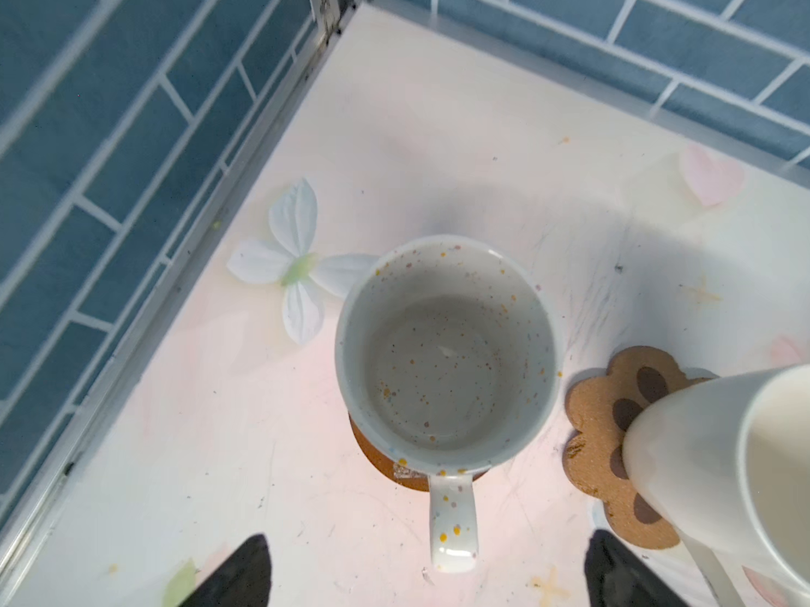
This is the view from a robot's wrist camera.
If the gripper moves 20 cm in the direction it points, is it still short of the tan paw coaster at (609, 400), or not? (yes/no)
no
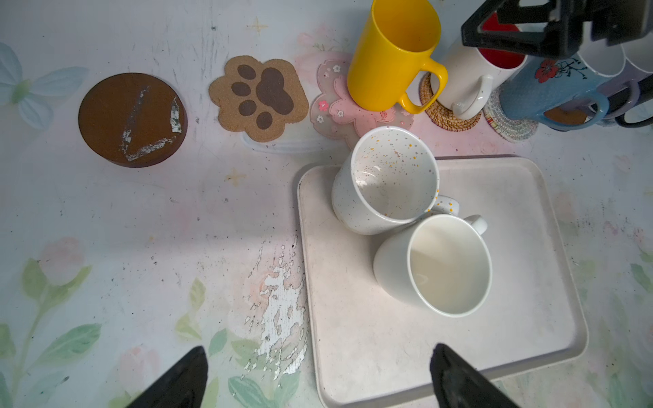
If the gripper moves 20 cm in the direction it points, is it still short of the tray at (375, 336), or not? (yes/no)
no
